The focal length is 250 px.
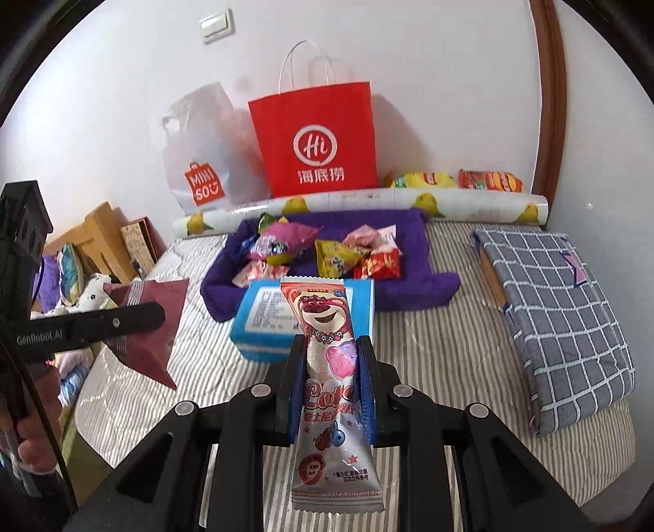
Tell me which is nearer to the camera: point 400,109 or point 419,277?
point 419,277

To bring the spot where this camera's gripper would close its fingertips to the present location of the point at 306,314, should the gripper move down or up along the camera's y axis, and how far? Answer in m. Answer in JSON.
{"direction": "up", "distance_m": 0.019}

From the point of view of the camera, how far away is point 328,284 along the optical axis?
14.4 centimetres

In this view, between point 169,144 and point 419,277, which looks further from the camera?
point 169,144

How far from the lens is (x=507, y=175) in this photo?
0.465 metres

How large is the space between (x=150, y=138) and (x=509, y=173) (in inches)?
39.53

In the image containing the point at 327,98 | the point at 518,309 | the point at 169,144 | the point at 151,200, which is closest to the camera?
the point at 518,309

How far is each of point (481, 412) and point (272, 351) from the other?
0.766 ft

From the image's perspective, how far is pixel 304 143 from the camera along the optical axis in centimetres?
42.8

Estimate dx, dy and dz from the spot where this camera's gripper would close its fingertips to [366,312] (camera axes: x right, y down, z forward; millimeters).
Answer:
(34, -2, 126)

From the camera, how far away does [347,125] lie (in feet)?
1.293

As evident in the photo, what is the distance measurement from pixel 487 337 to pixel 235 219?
0.500 meters

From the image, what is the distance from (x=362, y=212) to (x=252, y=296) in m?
0.265

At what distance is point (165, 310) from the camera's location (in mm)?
154

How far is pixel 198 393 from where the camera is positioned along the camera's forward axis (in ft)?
0.858

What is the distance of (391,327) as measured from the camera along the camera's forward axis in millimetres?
307

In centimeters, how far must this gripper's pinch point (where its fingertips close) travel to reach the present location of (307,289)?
3.6

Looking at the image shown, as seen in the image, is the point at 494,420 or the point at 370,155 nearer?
the point at 494,420

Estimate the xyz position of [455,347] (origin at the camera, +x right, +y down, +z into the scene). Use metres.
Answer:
(0.149, 0.082, 0.270)

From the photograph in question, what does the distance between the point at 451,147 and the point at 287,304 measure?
528mm

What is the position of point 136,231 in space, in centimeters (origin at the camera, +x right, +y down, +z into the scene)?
(-71.7, -17.2, 70.8)

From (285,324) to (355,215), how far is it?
275 mm

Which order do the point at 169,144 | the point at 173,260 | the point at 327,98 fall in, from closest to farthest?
the point at 327,98 < the point at 169,144 < the point at 173,260

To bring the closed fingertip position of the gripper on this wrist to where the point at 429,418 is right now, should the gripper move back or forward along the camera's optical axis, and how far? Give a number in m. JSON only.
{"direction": "back", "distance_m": 0.066}

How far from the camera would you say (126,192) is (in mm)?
650

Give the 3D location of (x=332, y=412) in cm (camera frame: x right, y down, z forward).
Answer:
(0.0, 5.4, 9.1)

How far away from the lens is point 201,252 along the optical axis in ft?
1.644
